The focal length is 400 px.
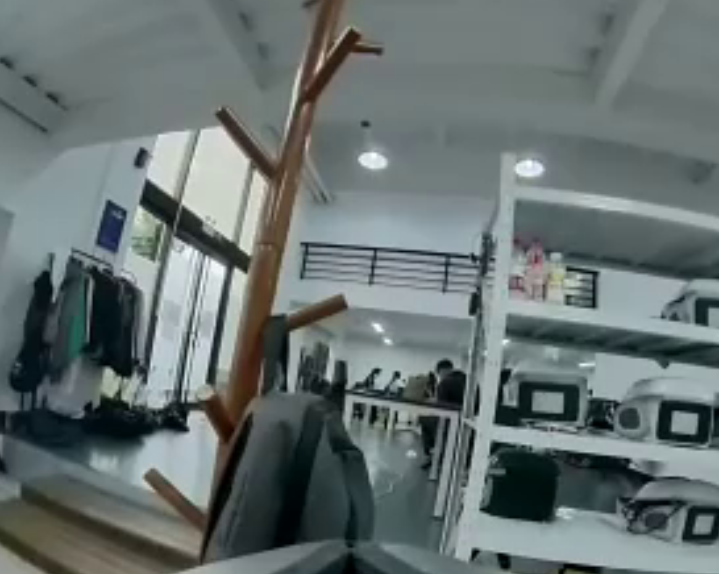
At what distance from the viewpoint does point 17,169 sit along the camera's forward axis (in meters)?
2.397

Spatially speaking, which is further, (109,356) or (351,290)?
(351,290)

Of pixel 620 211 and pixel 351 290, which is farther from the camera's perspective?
pixel 351 290

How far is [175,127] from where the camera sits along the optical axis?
2.501 metres

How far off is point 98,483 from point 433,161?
661.3cm

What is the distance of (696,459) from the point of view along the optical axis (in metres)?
1.023

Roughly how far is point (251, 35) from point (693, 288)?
94.97 inches

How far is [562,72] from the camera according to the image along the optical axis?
195.9 centimetres

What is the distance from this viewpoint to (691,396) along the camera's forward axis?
3.769ft

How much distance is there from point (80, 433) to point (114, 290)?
1.215 m

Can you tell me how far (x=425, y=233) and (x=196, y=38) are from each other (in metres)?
6.132

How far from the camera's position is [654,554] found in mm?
987

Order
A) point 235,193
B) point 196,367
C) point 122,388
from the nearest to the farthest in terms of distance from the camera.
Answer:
point 122,388
point 196,367
point 235,193

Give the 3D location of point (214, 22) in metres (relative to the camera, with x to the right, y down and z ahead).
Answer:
(-0.674, -1.306, 1.731)

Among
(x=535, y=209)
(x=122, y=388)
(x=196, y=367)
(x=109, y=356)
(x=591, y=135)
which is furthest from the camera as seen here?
(x=196, y=367)

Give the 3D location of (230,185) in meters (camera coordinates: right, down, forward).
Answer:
(-1.983, -1.617, 6.030)

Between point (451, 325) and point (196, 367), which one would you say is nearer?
point (196, 367)

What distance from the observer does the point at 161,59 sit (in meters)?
2.174

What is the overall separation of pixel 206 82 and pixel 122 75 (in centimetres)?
59.3

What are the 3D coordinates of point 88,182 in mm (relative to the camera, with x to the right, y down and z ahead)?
(-2366, -996, 3100)

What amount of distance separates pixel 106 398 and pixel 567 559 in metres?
3.980

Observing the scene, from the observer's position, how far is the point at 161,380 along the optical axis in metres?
4.624

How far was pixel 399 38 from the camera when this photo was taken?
77.06 inches
